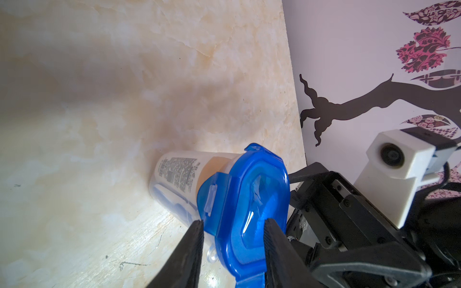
* **end effector lateral offset to the kit @ [174, 171] (centimeters; use signs: + is right):** -5.7
* **end effector lateral offset to the plastic container @ [174, 201] (centimeters; positive means right):** -5.4
* **tool tip to the kit @ [174, 171] along axis (centimeters):** 6.6
